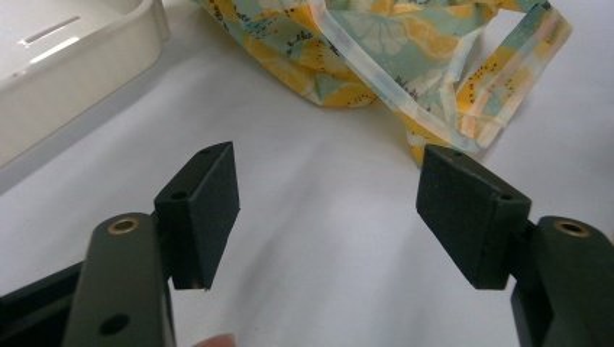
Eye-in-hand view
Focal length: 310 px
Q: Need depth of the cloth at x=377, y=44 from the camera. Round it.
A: It's roughly 7 inches from the lens.
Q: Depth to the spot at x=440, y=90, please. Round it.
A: That's 7 inches.
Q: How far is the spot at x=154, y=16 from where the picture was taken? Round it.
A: The camera is 7 inches from the spot at x=154, y=16.
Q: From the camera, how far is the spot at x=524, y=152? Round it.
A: Close to 8 inches.
